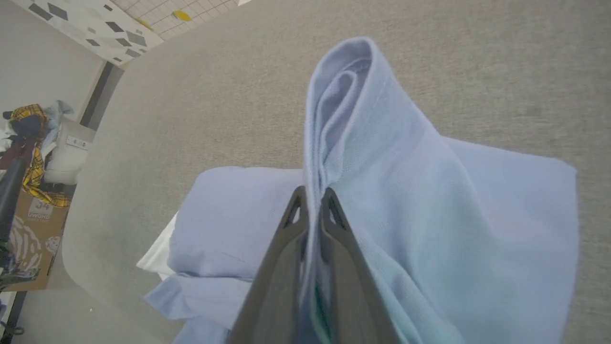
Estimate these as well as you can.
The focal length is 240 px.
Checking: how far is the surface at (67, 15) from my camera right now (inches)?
About 40.8 inches.
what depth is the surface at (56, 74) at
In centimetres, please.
Approximately 144.4 centimetres.
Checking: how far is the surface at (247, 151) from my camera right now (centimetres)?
The depth is 24.0 centimetres.
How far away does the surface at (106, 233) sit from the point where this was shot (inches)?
13.6 inches.
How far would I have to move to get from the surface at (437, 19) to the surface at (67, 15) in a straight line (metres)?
About 1.623 metres, straight-line.
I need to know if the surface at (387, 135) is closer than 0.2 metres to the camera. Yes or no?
Yes
